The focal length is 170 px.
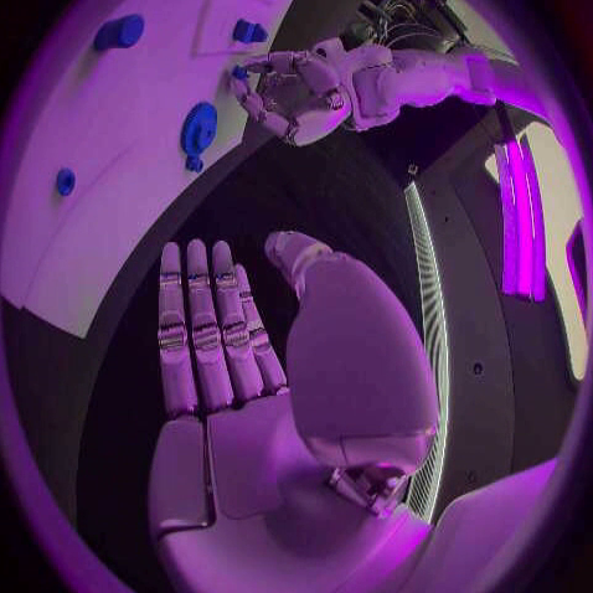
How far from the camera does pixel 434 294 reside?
175.8 cm

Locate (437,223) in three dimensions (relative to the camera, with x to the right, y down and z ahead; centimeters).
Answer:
(203.5, -83.3, 181.4)

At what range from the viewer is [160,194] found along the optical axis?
0.156 meters

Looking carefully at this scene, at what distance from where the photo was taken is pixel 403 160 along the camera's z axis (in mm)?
2139

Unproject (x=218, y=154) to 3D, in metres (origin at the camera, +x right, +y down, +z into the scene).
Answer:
(-0.142, -0.211, 0.244)

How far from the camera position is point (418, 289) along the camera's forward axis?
186.0cm

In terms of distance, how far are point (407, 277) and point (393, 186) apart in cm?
138.0

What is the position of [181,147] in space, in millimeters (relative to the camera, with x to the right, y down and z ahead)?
(-143, -151, 146)

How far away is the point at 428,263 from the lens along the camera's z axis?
194.1 cm

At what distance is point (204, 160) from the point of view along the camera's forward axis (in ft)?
0.698

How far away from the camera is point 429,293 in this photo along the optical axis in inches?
71.87

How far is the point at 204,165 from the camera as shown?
0.716 ft

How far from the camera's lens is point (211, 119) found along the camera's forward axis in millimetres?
150

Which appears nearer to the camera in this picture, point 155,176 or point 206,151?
point 155,176

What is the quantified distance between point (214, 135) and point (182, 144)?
4.6 cm

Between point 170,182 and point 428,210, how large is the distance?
3.056 m

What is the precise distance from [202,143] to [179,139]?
0.032 metres

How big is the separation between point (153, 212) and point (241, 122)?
0.707 ft

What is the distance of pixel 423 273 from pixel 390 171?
5.035 feet
